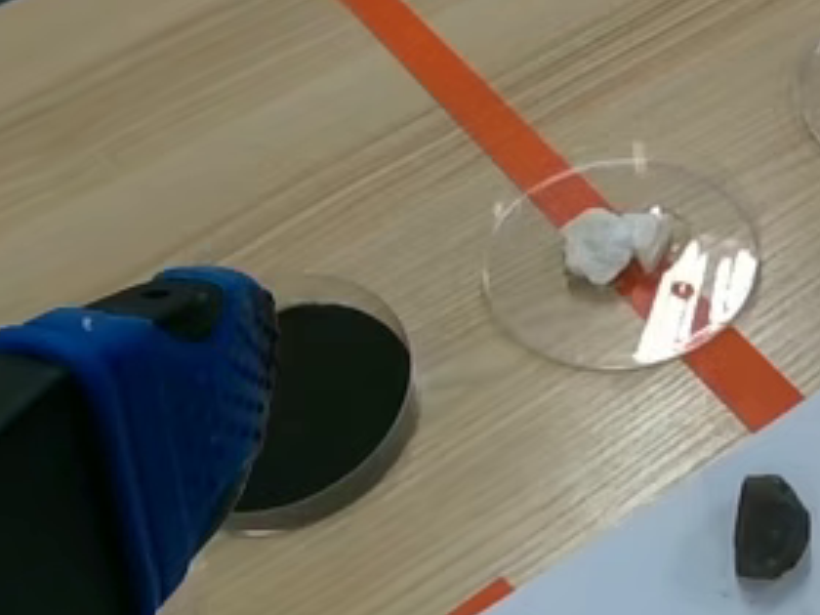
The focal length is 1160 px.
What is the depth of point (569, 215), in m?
0.395
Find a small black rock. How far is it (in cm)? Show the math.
Pixel: (768, 516)
Edges: (773, 475), (773, 578)
Span in the image = 578 − 475 = 103 px
Real span ≈ 2.6 cm
Distance = focal length × real span / span in the image = 1160 × 2.6 / 103 = 29.3 cm
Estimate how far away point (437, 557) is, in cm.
32.2
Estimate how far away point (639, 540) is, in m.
0.317
